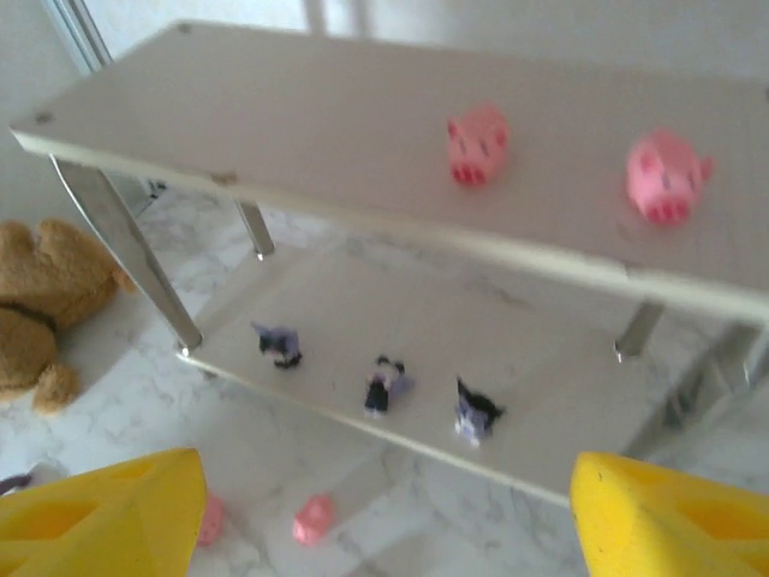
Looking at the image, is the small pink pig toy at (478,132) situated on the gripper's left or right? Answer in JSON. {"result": "right"}
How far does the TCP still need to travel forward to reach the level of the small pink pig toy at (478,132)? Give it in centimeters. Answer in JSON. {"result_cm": 18.2}
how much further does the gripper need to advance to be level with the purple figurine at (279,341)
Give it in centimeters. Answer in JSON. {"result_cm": 34.2}
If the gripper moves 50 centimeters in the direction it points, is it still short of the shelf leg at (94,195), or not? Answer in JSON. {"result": false}
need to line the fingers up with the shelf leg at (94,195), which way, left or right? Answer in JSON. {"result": "left"}
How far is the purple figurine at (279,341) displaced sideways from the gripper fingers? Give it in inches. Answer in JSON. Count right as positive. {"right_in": -4.3}
